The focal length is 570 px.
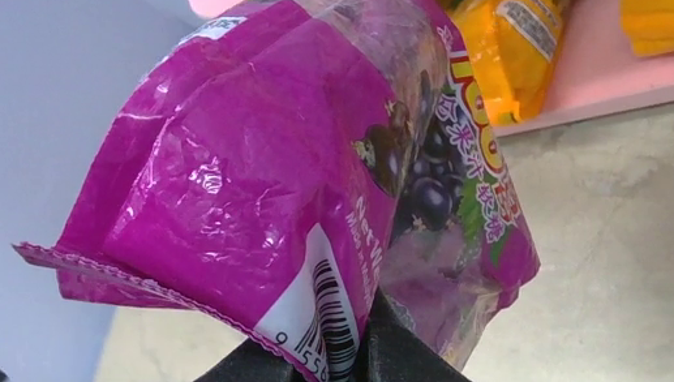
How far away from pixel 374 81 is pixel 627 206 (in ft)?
0.820

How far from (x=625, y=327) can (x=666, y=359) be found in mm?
25

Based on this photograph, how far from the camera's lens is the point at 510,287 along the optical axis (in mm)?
173

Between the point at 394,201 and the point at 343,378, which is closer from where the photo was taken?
the point at 343,378

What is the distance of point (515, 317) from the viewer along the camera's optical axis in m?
0.330

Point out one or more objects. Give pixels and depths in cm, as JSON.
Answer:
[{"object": "bag", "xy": [300, 170], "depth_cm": 9.2}]

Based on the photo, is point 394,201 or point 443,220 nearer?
point 394,201

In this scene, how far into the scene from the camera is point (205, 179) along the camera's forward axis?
0.090 meters

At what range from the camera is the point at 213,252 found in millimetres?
88

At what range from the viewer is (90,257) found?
91mm

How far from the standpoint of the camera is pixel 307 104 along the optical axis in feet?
0.326

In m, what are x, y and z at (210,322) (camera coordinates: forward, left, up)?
(0.560, 0.126, -0.132)

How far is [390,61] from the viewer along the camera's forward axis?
0.398 feet

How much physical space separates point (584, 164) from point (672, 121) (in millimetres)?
51

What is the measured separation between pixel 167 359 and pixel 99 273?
0.547 metres

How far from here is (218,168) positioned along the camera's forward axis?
9.1 centimetres

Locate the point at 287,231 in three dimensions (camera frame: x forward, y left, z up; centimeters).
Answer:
(8.8, 0.8, -0.6)

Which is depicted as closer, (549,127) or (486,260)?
(486,260)
